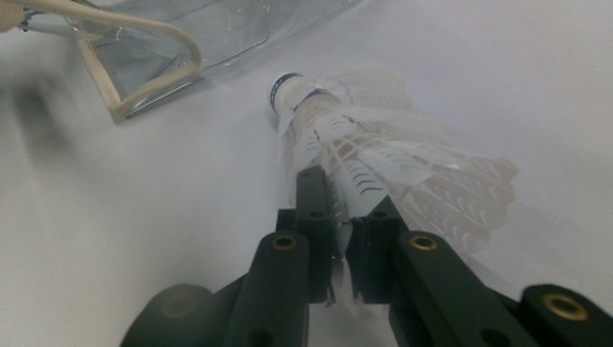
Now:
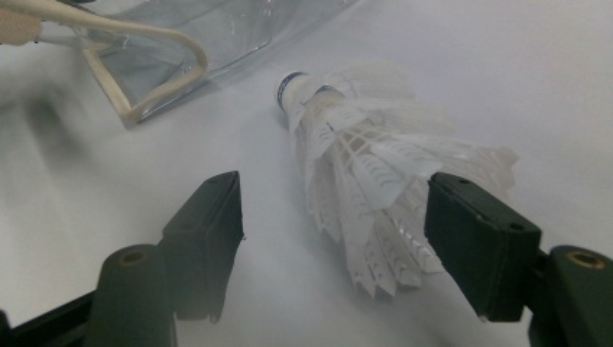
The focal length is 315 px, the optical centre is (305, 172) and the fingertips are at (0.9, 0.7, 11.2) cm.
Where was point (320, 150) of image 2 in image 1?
[307, 157]
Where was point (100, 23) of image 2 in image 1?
[90, 14]
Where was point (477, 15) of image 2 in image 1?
[483, 16]
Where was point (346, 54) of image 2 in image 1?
[346, 55]
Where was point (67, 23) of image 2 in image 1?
[55, 12]
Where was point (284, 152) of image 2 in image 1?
[274, 156]
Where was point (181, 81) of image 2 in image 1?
[173, 77]
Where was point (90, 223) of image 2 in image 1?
[70, 222]
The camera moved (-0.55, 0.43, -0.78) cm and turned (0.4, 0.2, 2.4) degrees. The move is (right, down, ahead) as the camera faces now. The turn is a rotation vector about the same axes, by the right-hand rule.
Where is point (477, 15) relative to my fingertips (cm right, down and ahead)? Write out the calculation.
In image 1: (483, 16)
Lens distortion: small
With the camera's turn undone = (483, 16) rotated by (-0.4, -0.2, -2.4) degrees = (474, 12)
Shift in x = 474 - 477 = -3 px, too small to triangulate
Depth: about 21.6 cm
Right of the camera: about 11.9 cm
Down from the camera: about -10.9 cm
From the fingertips = (right, down, depth) - fingertips = (11.9, -10.9, 21.6) - (0.9, 0.7, 11.2) = (11.0, -11.6, 10.4) cm
Is that point where the fingertips would close? no
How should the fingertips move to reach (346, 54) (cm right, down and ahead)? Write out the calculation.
In image 1: (346, 55)
Lens distortion: small
With the camera's turn undone = (346, 55) rotated by (-0.4, -0.2, -2.4) degrees = (340, 56)
Shift in x = 340 - 346 = -6 px, too small to triangulate
Depth: about 22.0 cm
Right of the camera = (x - centre x) * depth / focal length = (346 - 305) * 22.0 / 315 = 2.9 cm
Down from the camera = (y - centre y) * depth / focal length = (54 - 172) * 22.0 / 315 = -8.2 cm
From the fingertips = (right, down, depth) - fingertips = (2.9, -8.2, 22.0) - (0.9, 0.7, 11.2) = (2.0, -8.9, 10.8) cm
Is that point where the fingertips would close? no
